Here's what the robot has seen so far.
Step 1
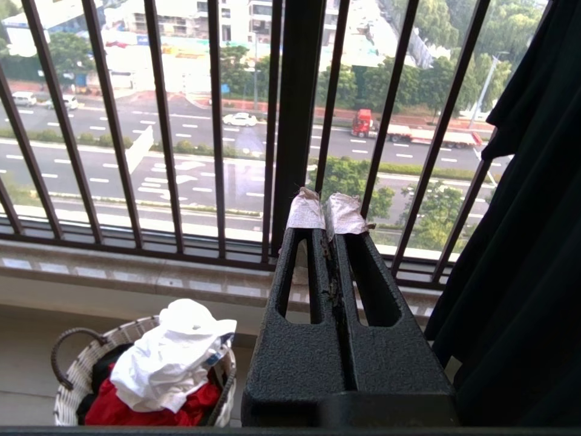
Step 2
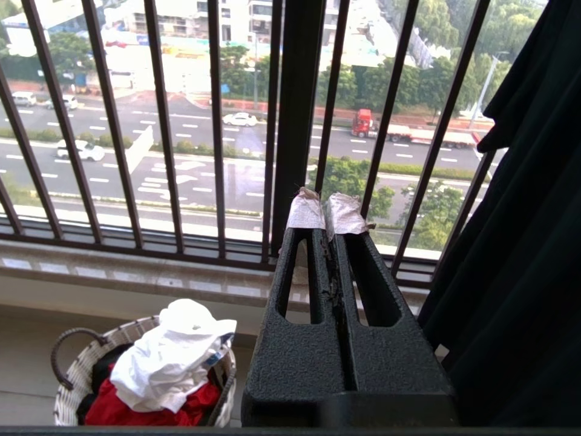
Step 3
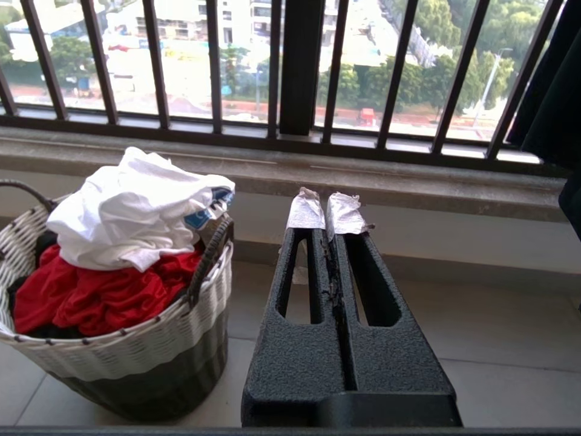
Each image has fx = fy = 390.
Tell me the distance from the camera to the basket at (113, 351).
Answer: ~20.2 in
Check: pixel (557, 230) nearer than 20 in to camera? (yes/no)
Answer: no
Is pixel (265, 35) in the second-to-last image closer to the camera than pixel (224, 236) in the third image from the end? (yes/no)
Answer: yes
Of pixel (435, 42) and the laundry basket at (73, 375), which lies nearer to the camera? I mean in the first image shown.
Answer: pixel (435, 42)
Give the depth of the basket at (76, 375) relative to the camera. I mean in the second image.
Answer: ~35.4 in
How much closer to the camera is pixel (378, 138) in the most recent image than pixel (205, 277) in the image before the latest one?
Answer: 12.3 in
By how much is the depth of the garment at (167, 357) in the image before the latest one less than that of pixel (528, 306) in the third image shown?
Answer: 7.9 in
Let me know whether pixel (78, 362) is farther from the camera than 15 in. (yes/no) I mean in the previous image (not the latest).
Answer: yes
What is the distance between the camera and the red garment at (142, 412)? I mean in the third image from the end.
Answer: ~31.9 in
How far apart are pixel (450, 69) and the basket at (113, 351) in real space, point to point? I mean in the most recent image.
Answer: ~33.2 in
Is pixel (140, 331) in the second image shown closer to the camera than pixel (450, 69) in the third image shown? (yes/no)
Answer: no
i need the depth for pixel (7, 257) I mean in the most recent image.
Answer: ~24.6 in
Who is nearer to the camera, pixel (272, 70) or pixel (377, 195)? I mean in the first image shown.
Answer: pixel (272, 70)
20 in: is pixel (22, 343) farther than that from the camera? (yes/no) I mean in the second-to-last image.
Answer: yes
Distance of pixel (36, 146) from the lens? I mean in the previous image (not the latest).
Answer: ~41.6 in
